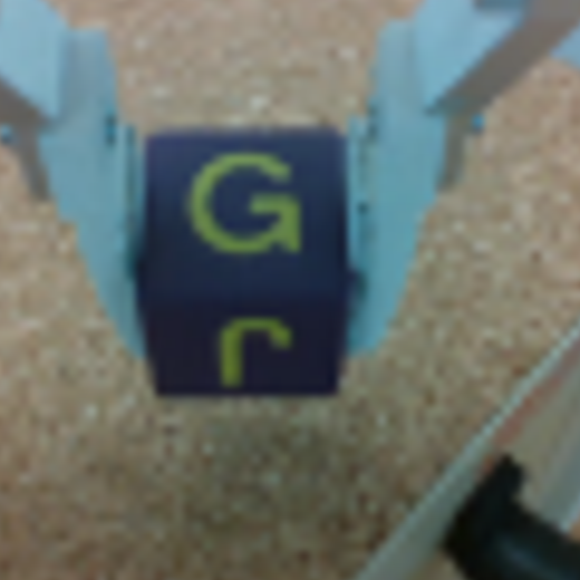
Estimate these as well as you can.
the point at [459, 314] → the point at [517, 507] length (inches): 2.8
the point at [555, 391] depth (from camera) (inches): 11.7
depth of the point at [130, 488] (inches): 9.1
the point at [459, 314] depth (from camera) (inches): 10.5
